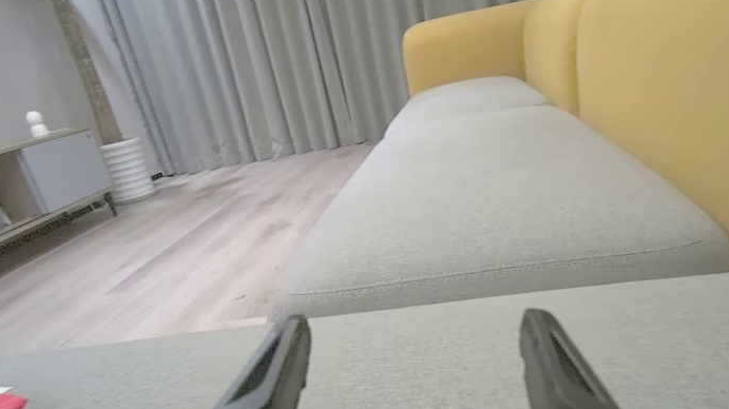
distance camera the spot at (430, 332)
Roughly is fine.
Its depth is about 367 mm.

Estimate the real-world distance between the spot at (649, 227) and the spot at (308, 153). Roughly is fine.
approx 3320 mm

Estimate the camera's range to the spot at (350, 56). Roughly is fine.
3650 mm, roughly.

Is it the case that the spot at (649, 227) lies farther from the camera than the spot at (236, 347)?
Yes.

